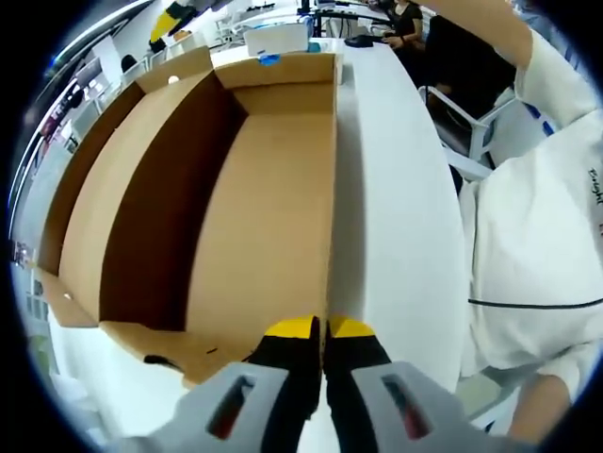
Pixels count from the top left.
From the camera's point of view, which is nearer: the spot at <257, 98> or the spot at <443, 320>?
The spot at <443, 320>.
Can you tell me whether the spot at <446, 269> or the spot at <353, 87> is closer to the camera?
The spot at <446, 269>.
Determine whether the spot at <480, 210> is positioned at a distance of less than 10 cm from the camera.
No.
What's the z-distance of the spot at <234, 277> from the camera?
16 cm.
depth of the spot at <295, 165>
20 cm.
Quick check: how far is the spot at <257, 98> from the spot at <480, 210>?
35 cm.
